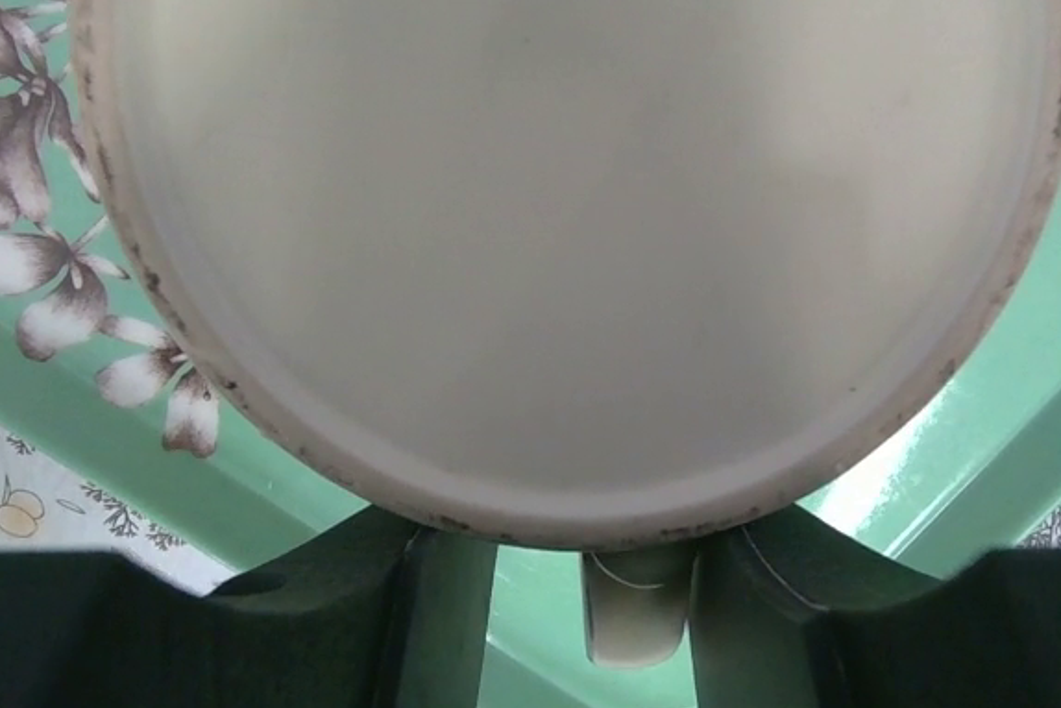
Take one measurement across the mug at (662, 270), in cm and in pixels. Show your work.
Physical size ≈ 9.1 cm
Edges: (139, 270), (1021, 270)
Size in pixels = 1021 − 139 = 882 px
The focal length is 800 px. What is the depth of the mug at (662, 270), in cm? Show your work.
Distance from the camera = focal length × physical size / size in pixels = 800 × 9.1 / 882 = 8.3 cm
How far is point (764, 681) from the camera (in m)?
0.07
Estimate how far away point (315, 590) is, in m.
0.07
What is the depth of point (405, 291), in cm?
8.2
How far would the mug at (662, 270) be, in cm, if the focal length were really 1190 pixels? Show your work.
Distance from the camera = focal length × physical size / size in pixels = 1190 × 9.1 / 882 = 12.3 cm
